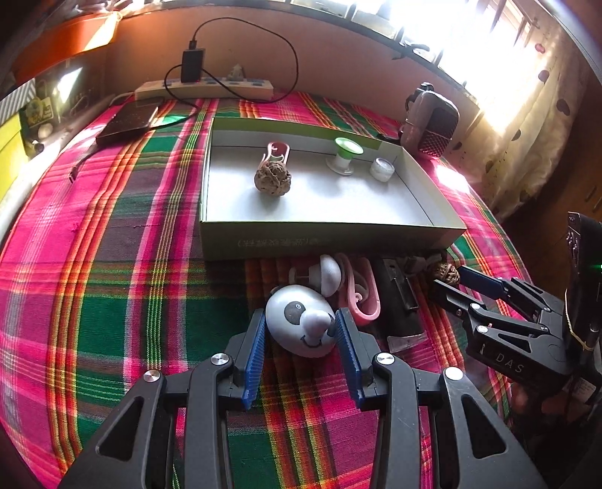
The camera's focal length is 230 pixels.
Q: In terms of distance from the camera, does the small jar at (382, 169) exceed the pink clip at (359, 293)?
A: yes
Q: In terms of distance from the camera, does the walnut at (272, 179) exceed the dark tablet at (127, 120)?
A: no
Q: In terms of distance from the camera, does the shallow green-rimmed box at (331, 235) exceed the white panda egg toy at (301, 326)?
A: yes
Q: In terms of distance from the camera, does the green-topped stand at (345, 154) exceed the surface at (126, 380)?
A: yes
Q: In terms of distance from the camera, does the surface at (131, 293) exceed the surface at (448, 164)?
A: no
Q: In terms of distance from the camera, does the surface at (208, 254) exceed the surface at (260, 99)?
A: no
